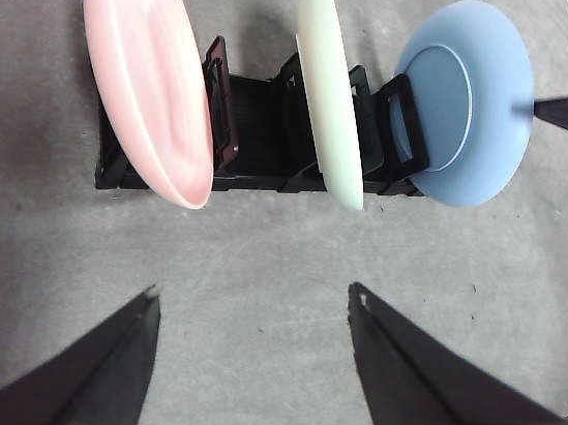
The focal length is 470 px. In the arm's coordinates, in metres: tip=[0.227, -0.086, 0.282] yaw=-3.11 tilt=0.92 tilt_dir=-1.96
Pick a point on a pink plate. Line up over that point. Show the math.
Pink plate: pixel (141, 41)
Spot straight below the gripper: (85, 375)
Offset right in the image ≈ -0.010 m, ignoring height (the point only appears right of the landing spot because of the viewpoint)
Offset up in the image ≈ 0.215 m
Image right, in the arm's axes = (cos(yaw), sin(yaw)) = (cos(-3.11), sin(-3.11)) = (-1.000, -0.032)
Image up, in the arm's axes = (-sin(yaw), cos(yaw)) = (0.032, -1.000)
Move = offset right × image right + offset up × image up = -0.010 × (-1.000, -0.032) + 0.215 × (0.032, -1.000) = (0.017, -0.215) m
Goal = tip + move = (0.227, -0.086) + (0.017, -0.215) = (0.244, -0.301) m
Distance to move = √(0.017² + (-0.215)²) = 0.216 m
Lined up to begin with (within 0.02 m)? 0.216 ≥ 0.02, so no
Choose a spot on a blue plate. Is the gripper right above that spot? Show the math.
Blue plate: pixel (466, 62)
Spot straight below the gripper: (85, 375)
Offset right in the image ≈ 0.264 m
Offset up in the image ≈ 0.256 m
Image right, in the arm's axes = (cos(yaw), sin(yaw)) = (cos(-3.11), sin(-3.11)) = (-1.000, -0.032)
Image up, in the arm's axes = (-sin(yaw), cos(yaw)) = (0.032, -1.000)
Move = offset right × image right + offset up × image up = 0.264 × (-1.000, -0.032) + 0.256 × (0.032, -1.000) = (-0.256, -0.264) m
Goal = tip + move = (0.227, -0.086) + (-0.256, -0.264) = (-0.029, -0.350) m
Distance to move = √((-0.256)² + (-0.264)²) = 0.368 m
Lined up (within 0.02 m)? 0.368 ≥ 0.02, so no
